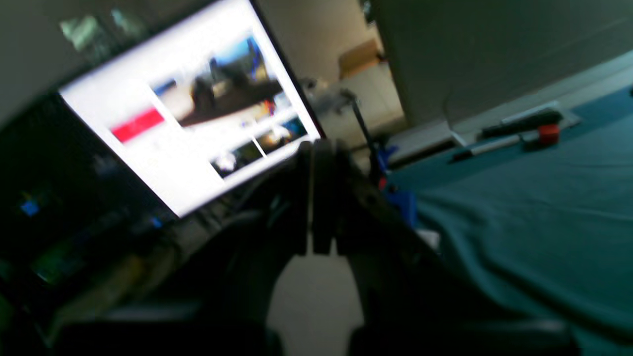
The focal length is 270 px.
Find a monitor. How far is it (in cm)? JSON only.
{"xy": [192, 105], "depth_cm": 55.2}
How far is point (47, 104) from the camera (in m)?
0.498
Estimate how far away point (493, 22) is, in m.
0.599
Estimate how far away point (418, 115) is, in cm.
73.5
